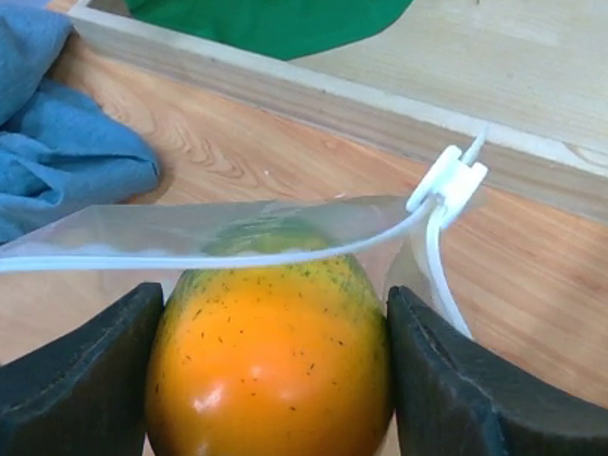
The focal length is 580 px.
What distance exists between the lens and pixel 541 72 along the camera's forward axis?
1.472 ft

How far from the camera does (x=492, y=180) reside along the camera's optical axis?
1.340 feet

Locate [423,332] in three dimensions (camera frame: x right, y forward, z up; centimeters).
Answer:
(2.3, 11.2, -2.0)

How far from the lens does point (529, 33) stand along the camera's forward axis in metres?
0.468

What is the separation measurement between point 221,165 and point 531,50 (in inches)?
10.38

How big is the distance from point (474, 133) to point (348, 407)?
30.1 centimetres

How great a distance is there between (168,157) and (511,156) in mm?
273

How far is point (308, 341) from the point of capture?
0.112 m

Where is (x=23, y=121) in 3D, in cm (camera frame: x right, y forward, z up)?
(-23.7, 48.6, 9.0)

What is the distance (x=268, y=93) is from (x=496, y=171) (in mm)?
187

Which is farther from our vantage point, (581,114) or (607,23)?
(607,23)

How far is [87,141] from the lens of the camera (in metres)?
0.468

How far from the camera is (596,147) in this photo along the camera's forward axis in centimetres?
40.9

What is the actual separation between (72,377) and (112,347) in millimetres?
18

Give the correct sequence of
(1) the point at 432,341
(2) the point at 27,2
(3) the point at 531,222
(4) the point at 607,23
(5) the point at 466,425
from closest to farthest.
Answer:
(5) the point at 466,425
(1) the point at 432,341
(3) the point at 531,222
(4) the point at 607,23
(2) the point at 27,2

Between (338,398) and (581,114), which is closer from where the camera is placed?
(338,398)

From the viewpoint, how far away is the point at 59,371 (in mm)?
90

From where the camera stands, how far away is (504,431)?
0.227 ft

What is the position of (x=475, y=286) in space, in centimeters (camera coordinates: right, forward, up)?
(11.3, 38.3, -3.8)

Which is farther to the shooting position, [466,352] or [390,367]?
[390,367]

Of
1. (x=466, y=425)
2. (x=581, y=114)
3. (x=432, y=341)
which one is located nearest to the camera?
(x=466, y=425)

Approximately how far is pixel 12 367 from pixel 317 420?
5.3 cm

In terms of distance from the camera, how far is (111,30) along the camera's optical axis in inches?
20.10
